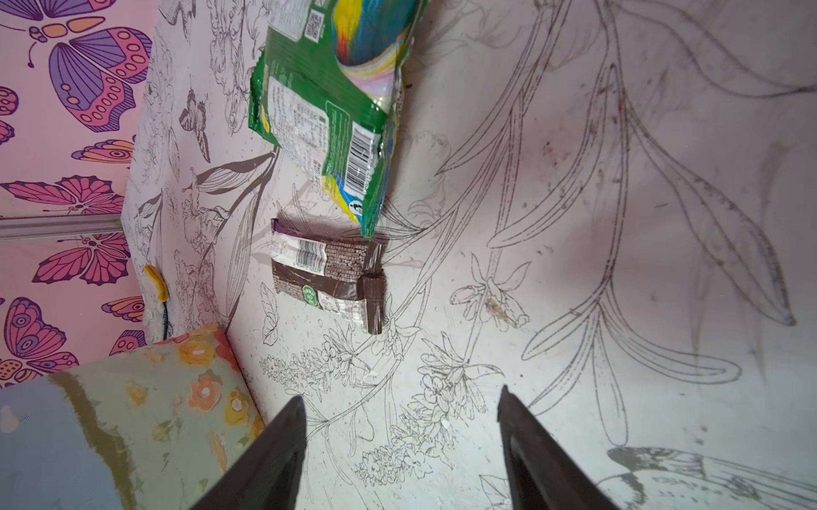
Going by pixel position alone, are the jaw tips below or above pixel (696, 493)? above
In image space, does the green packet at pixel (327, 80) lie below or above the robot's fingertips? above
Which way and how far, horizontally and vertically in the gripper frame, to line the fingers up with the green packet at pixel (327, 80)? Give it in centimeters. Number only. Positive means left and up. 3.4, 9.3
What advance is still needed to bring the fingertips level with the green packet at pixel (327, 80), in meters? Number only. 0.101
